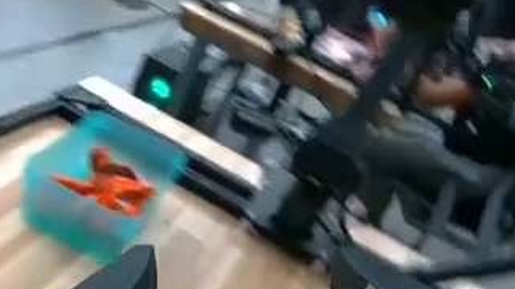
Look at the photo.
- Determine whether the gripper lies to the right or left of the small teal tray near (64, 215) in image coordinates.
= right
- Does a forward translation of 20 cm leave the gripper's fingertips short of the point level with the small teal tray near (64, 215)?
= Yes
